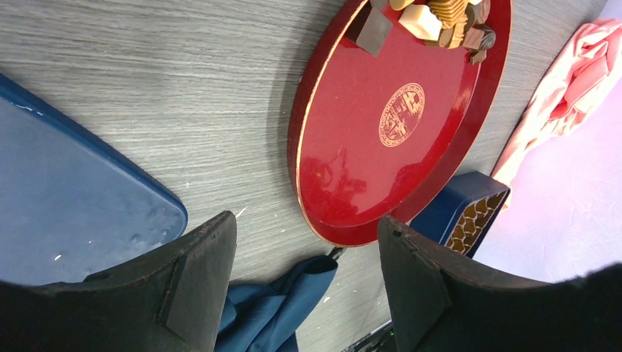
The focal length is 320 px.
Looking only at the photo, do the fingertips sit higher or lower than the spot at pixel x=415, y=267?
In the photo, the fingertips appear higher than the spot at pixel x=415, y=267.

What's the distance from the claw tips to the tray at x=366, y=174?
The gap is 20.7 centimetres.

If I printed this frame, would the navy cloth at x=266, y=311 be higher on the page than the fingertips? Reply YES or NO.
NO.

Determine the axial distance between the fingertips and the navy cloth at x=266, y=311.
About 1.6 centimetres, forward only.

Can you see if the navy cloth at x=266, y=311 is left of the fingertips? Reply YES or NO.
YES

